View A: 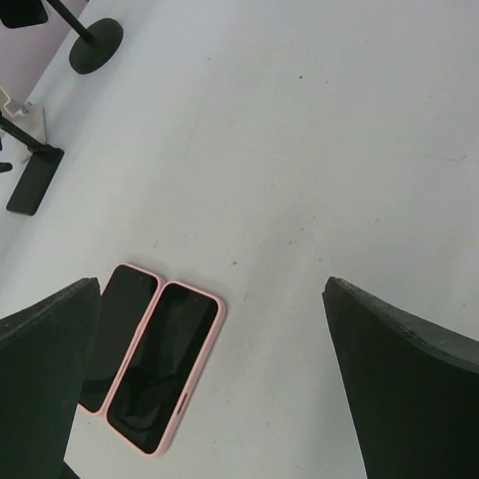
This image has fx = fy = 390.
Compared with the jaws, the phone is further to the left in the image.
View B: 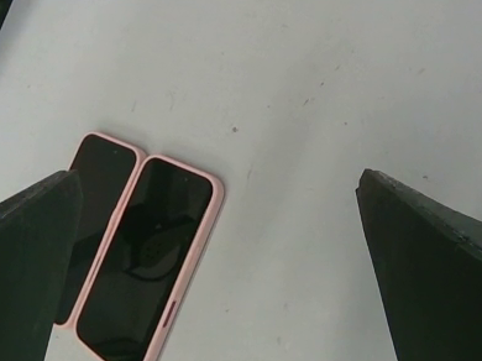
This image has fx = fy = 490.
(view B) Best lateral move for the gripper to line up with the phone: left.
